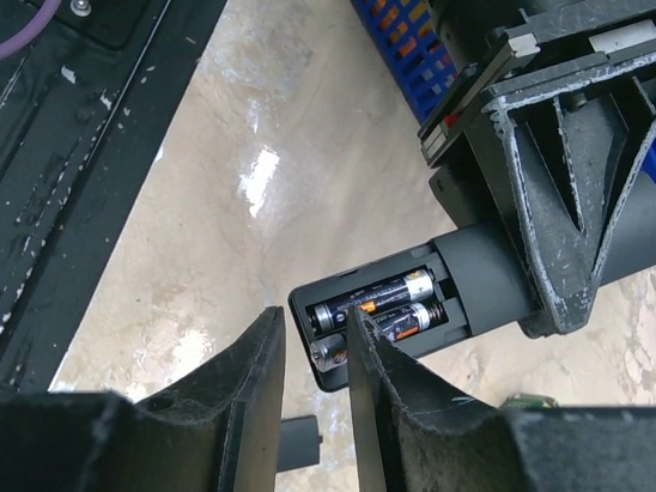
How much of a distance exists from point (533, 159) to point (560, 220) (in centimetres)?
2.3

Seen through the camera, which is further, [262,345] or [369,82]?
[369,82]

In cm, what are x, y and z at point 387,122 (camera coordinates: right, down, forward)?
(5.6, -11.6, 44.9)

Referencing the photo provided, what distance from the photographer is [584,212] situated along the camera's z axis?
16.7 centimetres

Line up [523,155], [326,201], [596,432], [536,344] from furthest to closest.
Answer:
[536,344]
[326,201]
[523,155]
[596,432]

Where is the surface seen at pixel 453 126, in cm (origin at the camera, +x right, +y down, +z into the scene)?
(4.7, -4.5, 17.8)

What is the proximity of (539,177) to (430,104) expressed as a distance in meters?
0.291

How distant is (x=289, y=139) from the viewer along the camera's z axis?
401mm

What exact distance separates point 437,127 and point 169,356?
247mm

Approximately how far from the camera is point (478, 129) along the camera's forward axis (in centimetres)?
16.3

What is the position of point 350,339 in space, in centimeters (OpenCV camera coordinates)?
(0.6, 2.7, 13.4)

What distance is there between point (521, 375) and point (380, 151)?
270 mm

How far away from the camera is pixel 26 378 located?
0.962 feet

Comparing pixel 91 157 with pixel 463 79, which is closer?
pixel 463 79

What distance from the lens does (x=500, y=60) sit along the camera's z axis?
15.3cm

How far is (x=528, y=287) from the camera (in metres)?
0.167

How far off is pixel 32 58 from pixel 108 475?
0.366 meters

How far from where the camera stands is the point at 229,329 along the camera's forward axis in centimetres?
35.6

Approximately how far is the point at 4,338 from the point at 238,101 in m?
0.241

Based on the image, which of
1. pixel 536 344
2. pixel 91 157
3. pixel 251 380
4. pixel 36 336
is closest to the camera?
pixel 251 380

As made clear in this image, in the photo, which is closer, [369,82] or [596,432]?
[596,432]

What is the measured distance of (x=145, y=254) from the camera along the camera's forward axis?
1.106ft

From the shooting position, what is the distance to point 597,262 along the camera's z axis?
0.163 metres
